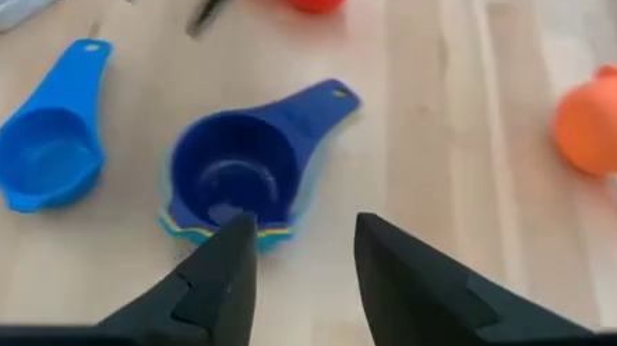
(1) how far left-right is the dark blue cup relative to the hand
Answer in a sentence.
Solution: Seen from the wrist camera, the dark blue cup is offset from the fingertips by 3.2 cm left.
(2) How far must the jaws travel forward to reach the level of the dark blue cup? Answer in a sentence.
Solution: Depth-wise, along the approach, the dark blue cup lies in front of the fingers by 18.1 cm.
